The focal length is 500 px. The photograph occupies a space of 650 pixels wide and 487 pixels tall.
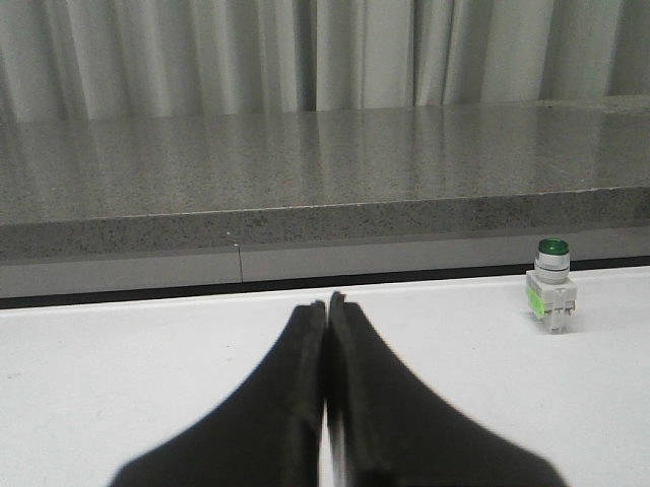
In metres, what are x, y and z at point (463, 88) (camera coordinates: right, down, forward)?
(0.306, -0.294, 1.112)

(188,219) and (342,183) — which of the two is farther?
(342,183)

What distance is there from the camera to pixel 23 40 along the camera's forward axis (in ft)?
3.326

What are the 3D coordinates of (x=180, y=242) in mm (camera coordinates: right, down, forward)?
(-149, 23, 512)

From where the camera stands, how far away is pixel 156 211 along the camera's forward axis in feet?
1.677

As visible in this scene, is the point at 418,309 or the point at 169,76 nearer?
the point at 418,309

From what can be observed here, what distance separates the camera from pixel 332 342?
11.0cm

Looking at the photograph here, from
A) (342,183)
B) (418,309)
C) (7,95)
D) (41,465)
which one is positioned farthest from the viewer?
(7,95)

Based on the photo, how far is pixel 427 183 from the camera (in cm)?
56.2

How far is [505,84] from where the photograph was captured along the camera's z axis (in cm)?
113.6

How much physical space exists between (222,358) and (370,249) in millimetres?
195

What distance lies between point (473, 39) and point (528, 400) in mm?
894

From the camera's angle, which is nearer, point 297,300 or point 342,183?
point 297,300

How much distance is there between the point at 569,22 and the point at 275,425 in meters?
1.270

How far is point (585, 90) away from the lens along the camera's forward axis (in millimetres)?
1151

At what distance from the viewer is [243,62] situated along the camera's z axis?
41.10 inches

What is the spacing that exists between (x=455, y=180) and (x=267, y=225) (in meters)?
0.222

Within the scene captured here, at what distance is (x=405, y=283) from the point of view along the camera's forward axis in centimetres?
54.5

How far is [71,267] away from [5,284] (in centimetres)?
7.2

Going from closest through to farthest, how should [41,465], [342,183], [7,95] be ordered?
[41,465] → [342,183] → [7,95]

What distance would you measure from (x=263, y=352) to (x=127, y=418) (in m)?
0.118

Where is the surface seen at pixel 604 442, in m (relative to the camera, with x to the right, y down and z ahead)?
(0.185, 0.147, 0.332)

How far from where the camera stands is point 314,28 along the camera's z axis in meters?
1.027
